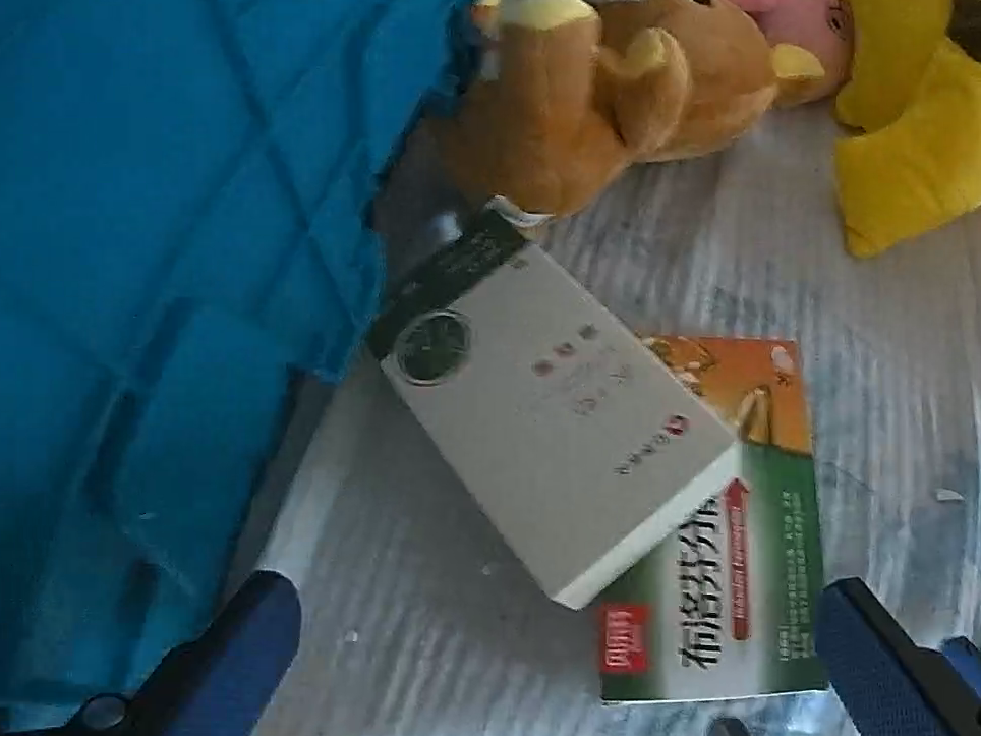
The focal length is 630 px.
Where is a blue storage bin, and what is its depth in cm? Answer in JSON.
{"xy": [97, 2], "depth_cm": 5.9}
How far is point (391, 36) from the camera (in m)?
0.154
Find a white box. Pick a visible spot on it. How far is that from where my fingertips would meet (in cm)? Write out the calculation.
Where the fingertips would meet: at (550, 560), depth ≈ 13.1 cm
White box: at (566, 430), depth ≈ 20.7 cm
Forward = object depth − fingertip depth = 20.7 − 13.1 = 7.6 cm
Right of the fingertips ≈ 0.5 cm
Down from the fingertips ≈ -2.4 cm
Total distance = √(forward² + right² + down²) = √(7.6² + 0.5² + (-2.4)²) = 8.0 cm
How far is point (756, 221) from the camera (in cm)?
30.8
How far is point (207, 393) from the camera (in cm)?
11.7
